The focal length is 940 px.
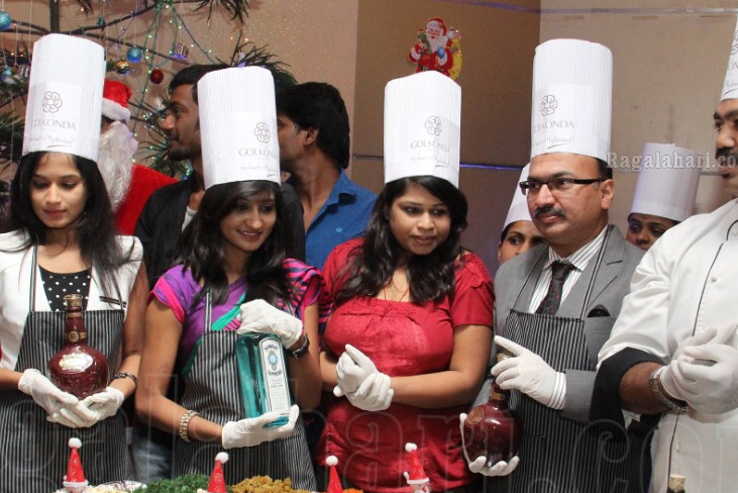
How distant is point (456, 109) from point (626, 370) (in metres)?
1.07

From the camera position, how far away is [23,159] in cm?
255

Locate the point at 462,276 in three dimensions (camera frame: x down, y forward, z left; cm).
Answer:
(9, 267, -27)

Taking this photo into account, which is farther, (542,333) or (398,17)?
(398,17)

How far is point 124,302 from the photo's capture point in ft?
8.25

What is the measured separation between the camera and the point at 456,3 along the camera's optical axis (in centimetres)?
529

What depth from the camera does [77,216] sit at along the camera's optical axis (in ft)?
8.21

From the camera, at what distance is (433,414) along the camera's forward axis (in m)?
2.59

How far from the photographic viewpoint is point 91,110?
2.60 metres

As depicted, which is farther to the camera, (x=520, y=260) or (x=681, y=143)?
(x=681, y=143)

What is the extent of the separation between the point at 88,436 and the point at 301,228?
1074 millimetres

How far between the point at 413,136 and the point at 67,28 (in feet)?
8.73

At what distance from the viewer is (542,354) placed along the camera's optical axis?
2.44 m

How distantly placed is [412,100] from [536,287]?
0.67 metres

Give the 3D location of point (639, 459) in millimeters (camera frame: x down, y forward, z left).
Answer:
(537, 2381, -681)

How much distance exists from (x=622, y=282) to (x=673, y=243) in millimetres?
235

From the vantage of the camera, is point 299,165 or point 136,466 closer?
point 136,466

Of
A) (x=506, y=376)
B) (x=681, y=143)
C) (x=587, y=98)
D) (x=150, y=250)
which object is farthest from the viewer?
(x=681, y=143)

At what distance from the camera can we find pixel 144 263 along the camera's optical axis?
2672 mm

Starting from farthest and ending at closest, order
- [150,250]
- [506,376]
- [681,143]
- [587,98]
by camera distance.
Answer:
[681,143]
[150,250]
[587,98]
[506,376]

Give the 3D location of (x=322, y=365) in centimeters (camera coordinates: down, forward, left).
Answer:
(33, 262, 13)

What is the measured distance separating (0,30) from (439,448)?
10.0 feet

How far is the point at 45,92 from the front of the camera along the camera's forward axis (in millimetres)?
2552
